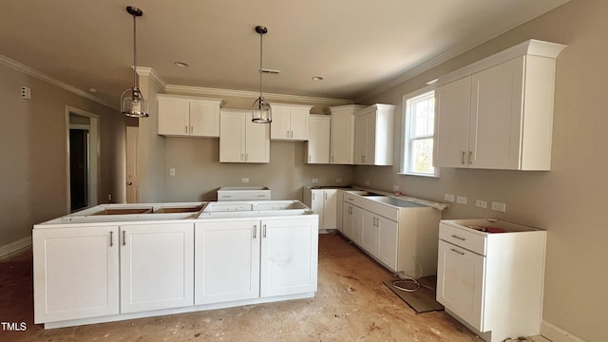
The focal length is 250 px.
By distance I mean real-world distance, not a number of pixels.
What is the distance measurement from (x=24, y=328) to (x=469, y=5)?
4.47 metres

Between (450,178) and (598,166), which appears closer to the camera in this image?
(598,166)

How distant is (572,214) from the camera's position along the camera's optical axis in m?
1.85

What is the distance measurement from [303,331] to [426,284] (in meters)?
1.62

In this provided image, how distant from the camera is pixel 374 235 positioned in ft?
11.3

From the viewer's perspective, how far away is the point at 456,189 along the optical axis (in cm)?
287

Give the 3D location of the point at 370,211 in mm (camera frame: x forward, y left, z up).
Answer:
(3574, -934, -571)

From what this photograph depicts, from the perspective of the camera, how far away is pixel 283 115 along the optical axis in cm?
468

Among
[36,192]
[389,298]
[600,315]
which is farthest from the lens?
[36,192]

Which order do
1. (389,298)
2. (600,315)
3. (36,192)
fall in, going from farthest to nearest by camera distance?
(36,192) → (389,298) → (600,315)

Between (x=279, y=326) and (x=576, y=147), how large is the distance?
2.65 m

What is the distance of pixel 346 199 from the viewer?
171 inches

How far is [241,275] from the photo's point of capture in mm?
2316

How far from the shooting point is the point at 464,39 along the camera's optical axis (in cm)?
265

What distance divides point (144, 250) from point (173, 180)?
9.17 feet

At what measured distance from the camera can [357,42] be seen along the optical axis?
109 inches

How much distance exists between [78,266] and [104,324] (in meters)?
0.54

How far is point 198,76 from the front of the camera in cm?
397

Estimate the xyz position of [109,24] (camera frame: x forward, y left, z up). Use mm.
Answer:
(2451, 1884, 1423)

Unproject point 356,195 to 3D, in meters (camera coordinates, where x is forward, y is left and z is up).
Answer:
(4.00, -0.84, -0.38)

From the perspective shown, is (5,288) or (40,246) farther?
(5,288)

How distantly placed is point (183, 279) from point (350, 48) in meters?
2.95

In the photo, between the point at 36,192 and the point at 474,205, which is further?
the point at 36,192
